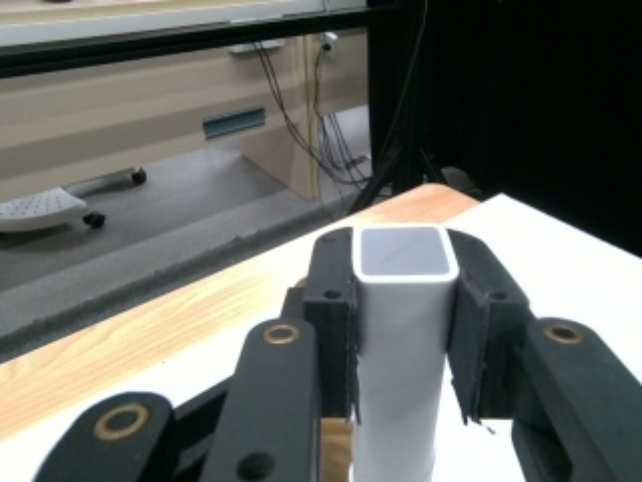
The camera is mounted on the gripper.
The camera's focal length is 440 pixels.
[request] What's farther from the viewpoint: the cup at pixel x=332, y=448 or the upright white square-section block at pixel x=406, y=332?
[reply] the cup
